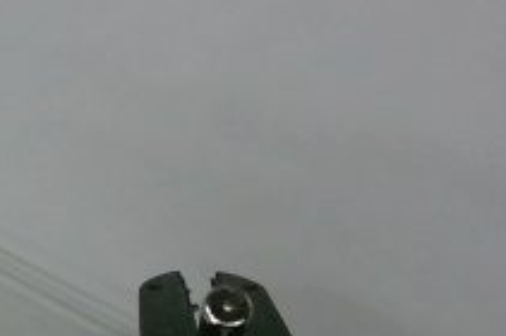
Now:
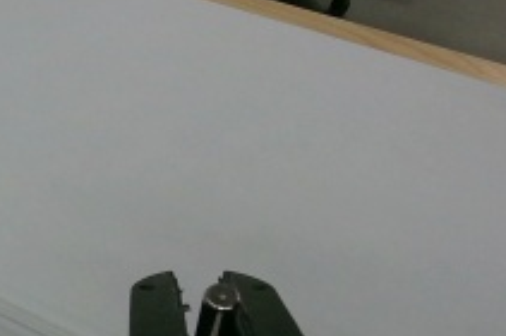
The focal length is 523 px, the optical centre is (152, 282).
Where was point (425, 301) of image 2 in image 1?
out of view
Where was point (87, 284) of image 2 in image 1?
[99, 238]
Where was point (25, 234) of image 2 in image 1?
[32, 177]
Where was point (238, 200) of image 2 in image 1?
[282, 134]
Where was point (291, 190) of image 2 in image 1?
[348, 121]
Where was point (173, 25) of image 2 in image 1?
out of view
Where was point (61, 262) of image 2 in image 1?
[70, 212]
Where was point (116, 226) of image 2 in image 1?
[135, 168]
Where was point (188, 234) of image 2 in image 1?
[219, 176]
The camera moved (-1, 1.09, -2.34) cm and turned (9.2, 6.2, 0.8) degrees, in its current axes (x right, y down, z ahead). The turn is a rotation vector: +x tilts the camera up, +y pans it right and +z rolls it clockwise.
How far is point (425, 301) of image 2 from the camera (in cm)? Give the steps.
Match in image 1: out of view, so can't triangulate
Depth by eye ≈ 17.6 cm
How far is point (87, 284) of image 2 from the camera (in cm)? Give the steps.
Match in image 1: (99, 238)
Lens distortion: small
Corrected for the turn = (99, 238) rotated by (-9.2, -6.2, -0.8) degrees = (41, 323)
Shift in x = 41 − 87 = -46 px
Pixels from centre = 41 − 152 = -111 px
Depth = (focal length × move right − pixels from centre × move ahead) / shift = (523 × (-1) − (-111) × (-2.34)) / (-46) = (-523 − 259.74) / (-46) = -782.74 / (-46) = 17.0 cm
